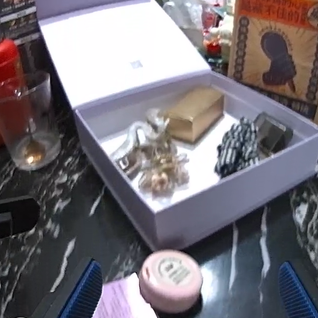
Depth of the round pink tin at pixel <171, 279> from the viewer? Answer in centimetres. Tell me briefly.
21.7 cm from the camera.

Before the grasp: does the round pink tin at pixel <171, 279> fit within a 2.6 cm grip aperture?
Nope

